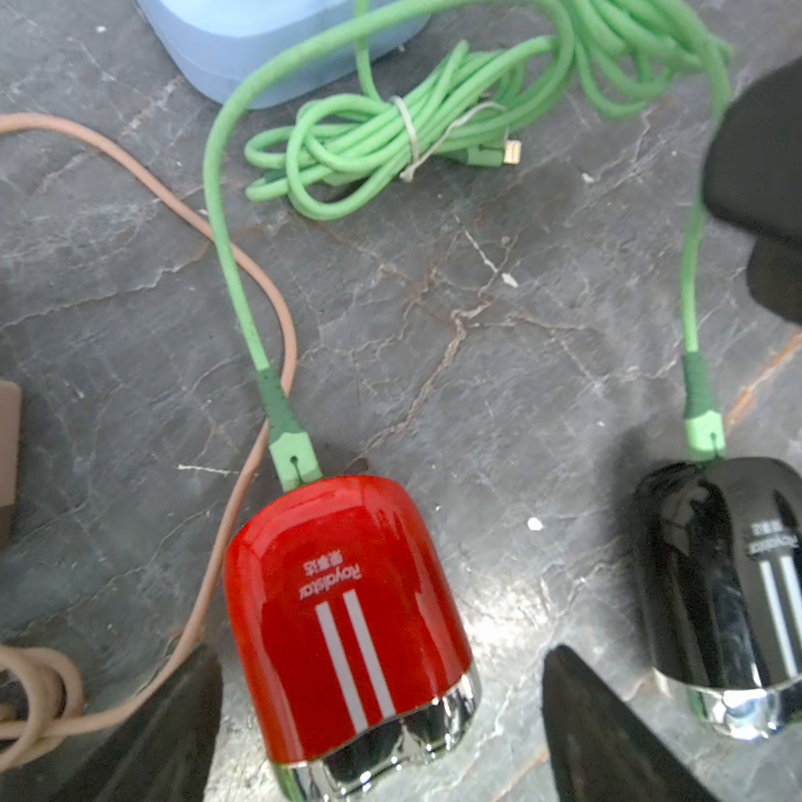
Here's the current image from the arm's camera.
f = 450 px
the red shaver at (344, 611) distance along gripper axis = 1.3 centimeters
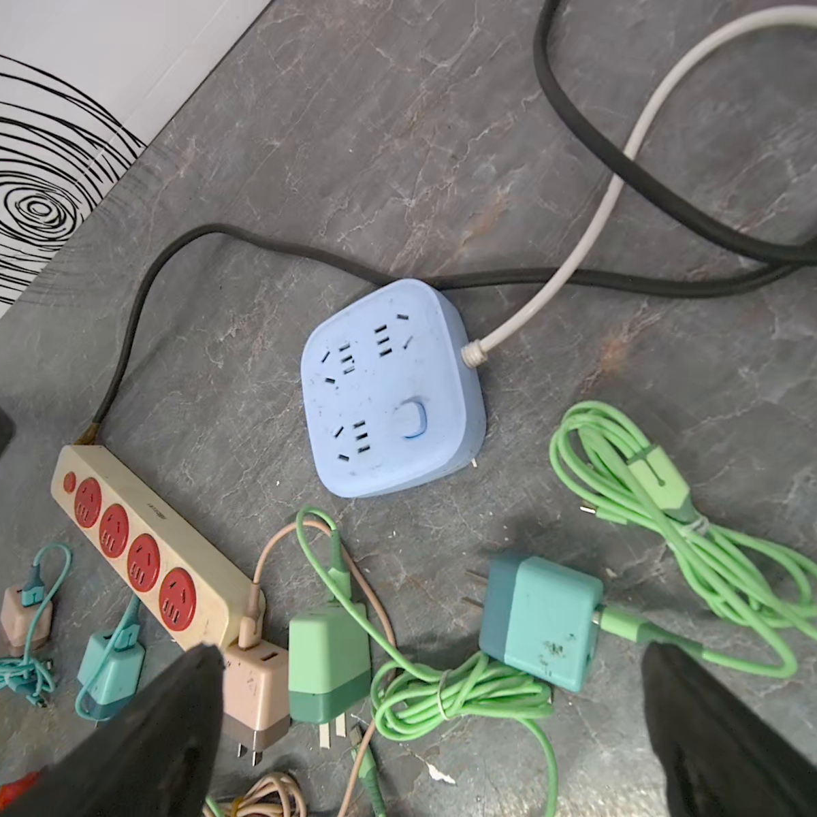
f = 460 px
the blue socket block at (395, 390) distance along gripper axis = 15.1 centimeters
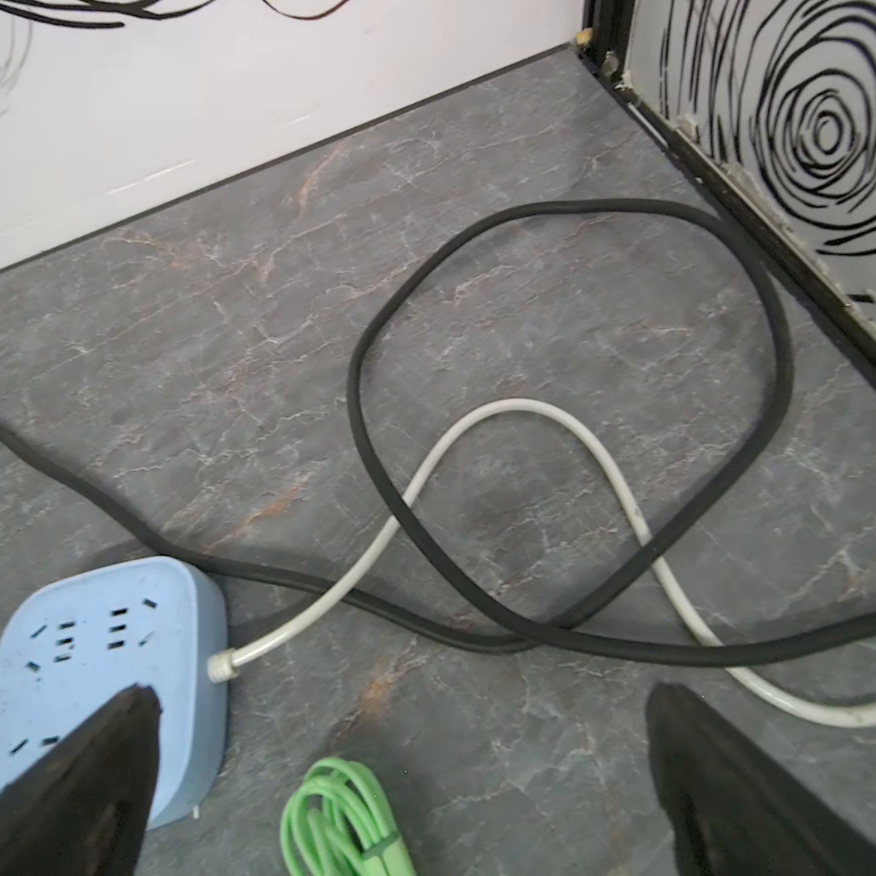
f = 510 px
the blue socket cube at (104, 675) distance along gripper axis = 8.0 centimeters
